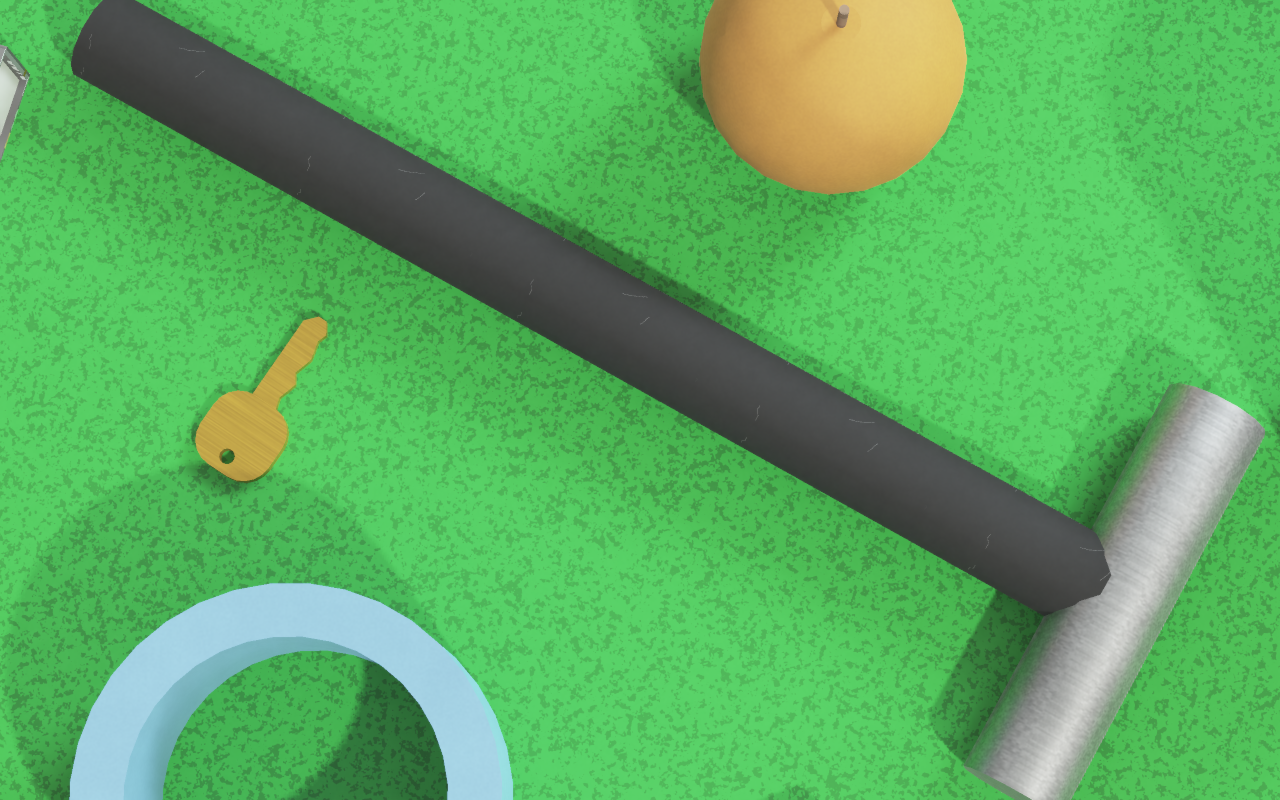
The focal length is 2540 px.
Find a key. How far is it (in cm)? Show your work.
Location: (258, 412)
Opposite edges: (219, 471), (321, 318)
Apparent span = √((321 − 219)² + (471 − 318)²) = 184 px
Physical span ≈ 4.7 cm
Distance = focal length × physical span ÷ apparent span = 2540 × 4.7 ÷ 184 = 64.9 cm
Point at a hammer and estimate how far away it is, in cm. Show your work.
Location: (746, 393)
Opposite edges: (76, 43), (1164, 623)
Apparent span = √((1164 − 76)² + (623 − 43)²) = 1233 px
Physical span ≈ 31.1 cm
Distance = focal length × physical span ÷ apparent span = 2540 × 31.1 ÷ 1233 = 64.1 cm
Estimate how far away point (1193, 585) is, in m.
0.649
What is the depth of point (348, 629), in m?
0.600
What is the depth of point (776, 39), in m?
0.612
